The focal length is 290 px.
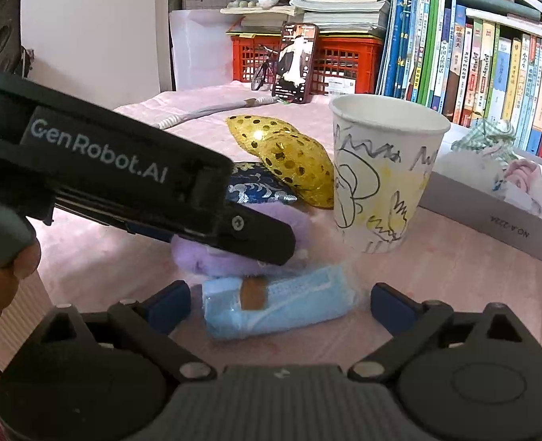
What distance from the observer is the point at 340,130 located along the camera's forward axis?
0.16 meters

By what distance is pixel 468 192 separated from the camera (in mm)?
198

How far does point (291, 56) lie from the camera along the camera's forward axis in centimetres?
52.3

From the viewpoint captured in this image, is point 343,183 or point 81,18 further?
point 81,18

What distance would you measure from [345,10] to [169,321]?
578 millimetres

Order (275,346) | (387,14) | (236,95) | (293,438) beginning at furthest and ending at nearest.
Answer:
(236,95)
(387,14)
(275,346)
(293,438)

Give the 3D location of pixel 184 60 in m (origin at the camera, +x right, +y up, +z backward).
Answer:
(-0.206, 0.370, -0.604)

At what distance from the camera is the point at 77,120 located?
0.165 ft

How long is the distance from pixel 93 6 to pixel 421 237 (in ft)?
2.12

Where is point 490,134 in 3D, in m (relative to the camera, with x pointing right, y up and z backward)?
(0.269, 0.105, -0.283)

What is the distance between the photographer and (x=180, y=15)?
1.781 feet

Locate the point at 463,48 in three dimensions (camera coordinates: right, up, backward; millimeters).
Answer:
(346, 310, -389)

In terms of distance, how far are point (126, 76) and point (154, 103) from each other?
0.290ft

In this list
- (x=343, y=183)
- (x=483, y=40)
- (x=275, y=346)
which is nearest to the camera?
(x=275, y=346)

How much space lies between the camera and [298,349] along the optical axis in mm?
135

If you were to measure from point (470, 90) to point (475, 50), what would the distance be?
82 mm

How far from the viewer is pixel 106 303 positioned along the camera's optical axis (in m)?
0.15

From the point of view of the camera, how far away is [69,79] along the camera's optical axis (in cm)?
42.4

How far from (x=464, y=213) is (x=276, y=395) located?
0.23 meters

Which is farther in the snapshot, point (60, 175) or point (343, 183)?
point (343, 183)

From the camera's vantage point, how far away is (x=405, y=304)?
0.323 ft

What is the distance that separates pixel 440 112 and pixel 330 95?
0.23 m

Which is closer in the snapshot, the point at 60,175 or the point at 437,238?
the point at 60,175
